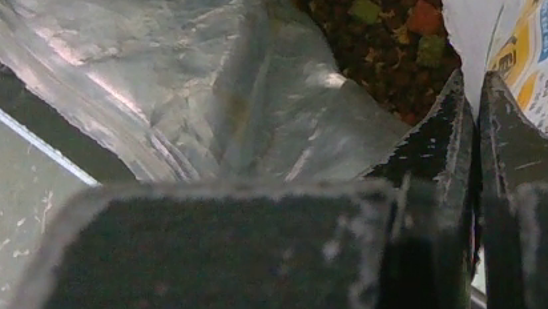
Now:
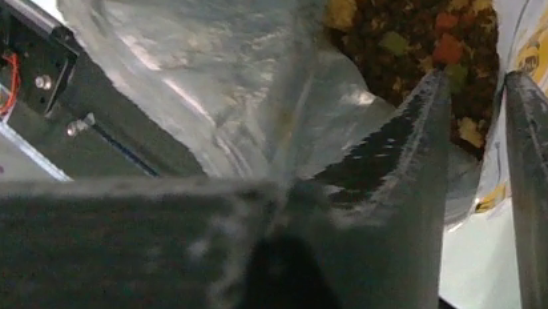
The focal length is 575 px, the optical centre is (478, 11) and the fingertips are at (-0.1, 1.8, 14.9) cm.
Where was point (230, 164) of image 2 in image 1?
[169, 167]
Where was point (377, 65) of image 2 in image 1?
[347, 35]
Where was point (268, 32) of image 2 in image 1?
[215, 7]
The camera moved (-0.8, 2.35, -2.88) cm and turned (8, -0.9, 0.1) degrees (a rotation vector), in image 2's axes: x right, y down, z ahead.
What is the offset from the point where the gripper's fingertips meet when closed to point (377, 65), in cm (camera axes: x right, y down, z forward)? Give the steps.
Same point in image 1: (347, 35)
Lens distortion: small
Corrected for the turn = (347, 35) rotated by (-8, 0.9, -0.1) degrees = (355, 116)
Shift in y = 116 - 65 = 51 px
Pixels from centre = 116 - 11 = 105 px
Depth = (focal length * move down - pixels from centre * move ahead) / shift = (575 * 2.35 - 105 * (-2.88)) / 51 = (1351.25 - (-302.4)) / 51 = 1653.65 / 51 = 32.4 cm
Right of the camera = (x - centre x) * depth / focal length = (377 - 478) * 32.4 / 575 = -5.7 cm
Down from the camera = (y - centre y) * depth / focal length = (65 - 11) * 32.4 / 575 = 3.0 cm
Offset = (right, down, depth) - fingertips = (-5.7, 3.0, 32.4) - (-0.1, 1.8, 14.9) = (-5.6, 1.2, 17.5) cm
Is that point where the fingertips would close? no
